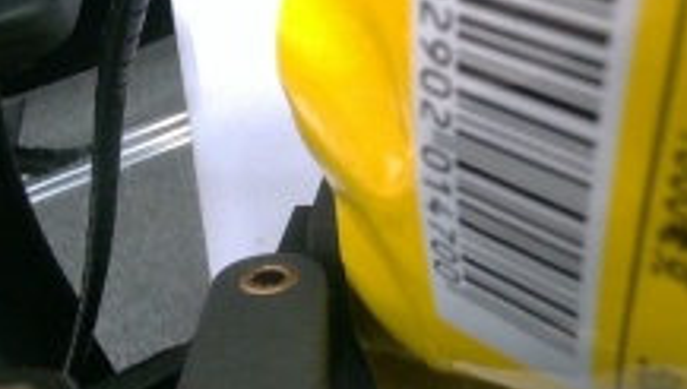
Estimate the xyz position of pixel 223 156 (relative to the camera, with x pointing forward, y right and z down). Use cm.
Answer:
(27.4, -4.5, -1.5)

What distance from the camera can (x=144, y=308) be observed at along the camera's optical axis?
1.08 meters

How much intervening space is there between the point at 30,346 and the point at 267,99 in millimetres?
221

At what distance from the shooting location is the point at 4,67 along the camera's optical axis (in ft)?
0.88

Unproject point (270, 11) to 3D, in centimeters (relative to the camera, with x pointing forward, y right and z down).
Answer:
(32.0, -3.3, -8.5)

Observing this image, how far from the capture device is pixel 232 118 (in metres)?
0.28

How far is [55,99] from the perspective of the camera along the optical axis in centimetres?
144.4

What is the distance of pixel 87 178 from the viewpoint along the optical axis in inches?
50.62

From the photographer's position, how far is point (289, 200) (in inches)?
9.85

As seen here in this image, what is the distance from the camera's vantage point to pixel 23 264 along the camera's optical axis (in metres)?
0.39

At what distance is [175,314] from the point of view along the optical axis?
41.84 inches

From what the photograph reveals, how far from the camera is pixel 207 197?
0.26 m

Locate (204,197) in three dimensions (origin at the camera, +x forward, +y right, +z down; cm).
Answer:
(26.4, -5.0, 0.1)
